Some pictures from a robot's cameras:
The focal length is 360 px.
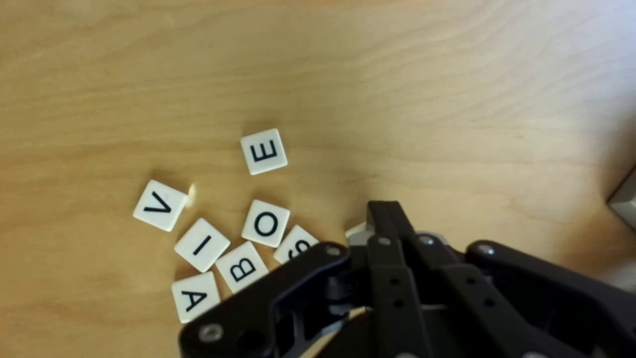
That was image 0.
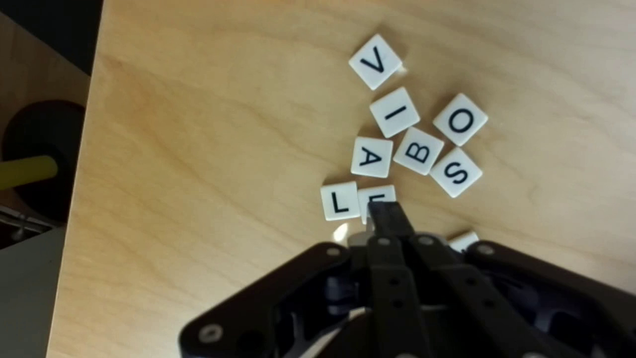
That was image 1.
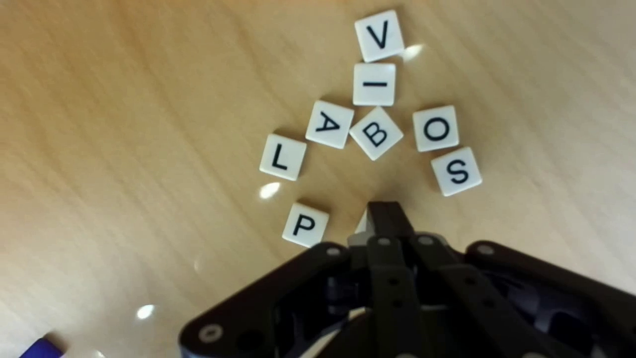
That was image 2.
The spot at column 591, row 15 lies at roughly 6.4 inches from the camera.
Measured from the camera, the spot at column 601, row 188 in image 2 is 6.8 inches away.
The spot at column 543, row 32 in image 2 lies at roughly 6.5 inches from the camera.
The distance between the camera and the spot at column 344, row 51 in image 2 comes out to 6.6 inches.
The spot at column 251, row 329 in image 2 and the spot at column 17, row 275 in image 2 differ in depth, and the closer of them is the spot at column 251, row 329 in image 2.
